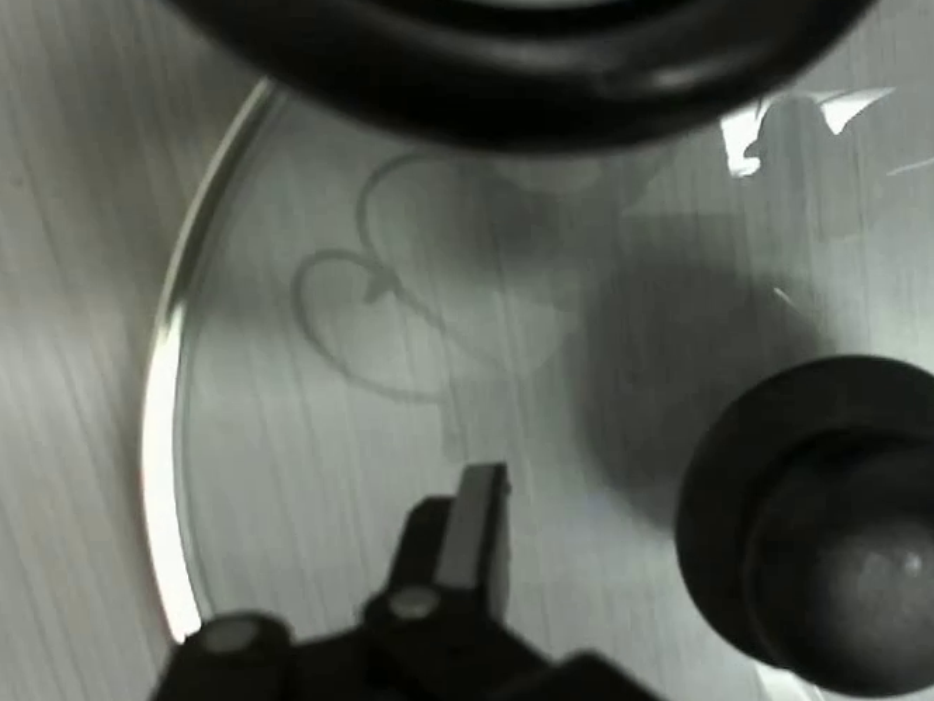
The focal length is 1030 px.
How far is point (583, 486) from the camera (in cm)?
21.0
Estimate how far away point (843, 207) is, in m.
0.203
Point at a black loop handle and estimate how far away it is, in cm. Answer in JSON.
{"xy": [459, 70], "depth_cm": 8.0}
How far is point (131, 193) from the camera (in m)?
0.186
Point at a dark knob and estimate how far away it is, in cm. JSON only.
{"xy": [846, 520], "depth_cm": 15.7}
